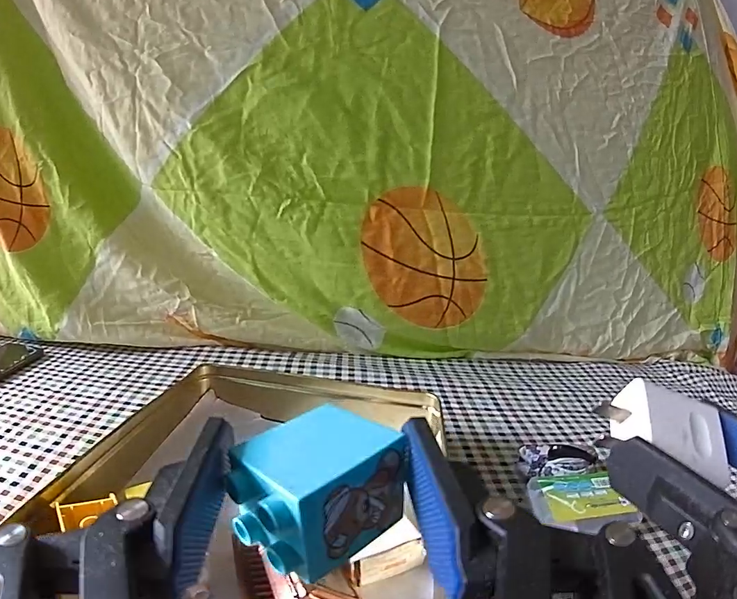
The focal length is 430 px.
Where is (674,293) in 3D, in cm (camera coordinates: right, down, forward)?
(48.4, -1.6, 54.2)

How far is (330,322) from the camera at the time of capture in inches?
19.35

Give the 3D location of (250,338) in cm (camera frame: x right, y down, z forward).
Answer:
(-14.0, 4.6, 49.0)

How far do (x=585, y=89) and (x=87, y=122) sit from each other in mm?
612

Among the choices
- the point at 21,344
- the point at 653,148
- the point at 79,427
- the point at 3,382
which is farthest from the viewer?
the point at 653,148

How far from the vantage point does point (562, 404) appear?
16.81 inches

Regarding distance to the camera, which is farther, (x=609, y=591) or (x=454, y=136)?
(x=454, y=136)

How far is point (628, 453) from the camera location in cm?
10.4

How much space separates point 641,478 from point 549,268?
436mm

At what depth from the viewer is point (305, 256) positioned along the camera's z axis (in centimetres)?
45.2

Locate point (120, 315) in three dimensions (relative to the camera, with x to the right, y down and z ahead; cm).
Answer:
(-29.1, 1.6, 43.9)

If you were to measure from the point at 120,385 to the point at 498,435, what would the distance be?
1.206ft

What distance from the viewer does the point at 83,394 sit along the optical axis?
0.333 metres

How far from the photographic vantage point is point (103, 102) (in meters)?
0.369

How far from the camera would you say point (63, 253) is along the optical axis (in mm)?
402

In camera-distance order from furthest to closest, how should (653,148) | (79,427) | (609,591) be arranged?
1. (653,148)
2. (79,427)
3. (609,591)

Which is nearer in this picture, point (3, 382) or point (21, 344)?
point (3, 382)

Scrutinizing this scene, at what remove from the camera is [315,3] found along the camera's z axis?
0.383 meters

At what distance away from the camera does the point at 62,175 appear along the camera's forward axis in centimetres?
38.0

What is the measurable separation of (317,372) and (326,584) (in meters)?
0.312

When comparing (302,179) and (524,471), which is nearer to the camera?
(524,471)

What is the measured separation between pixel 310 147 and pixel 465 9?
0.261m

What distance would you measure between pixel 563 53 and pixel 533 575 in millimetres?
577
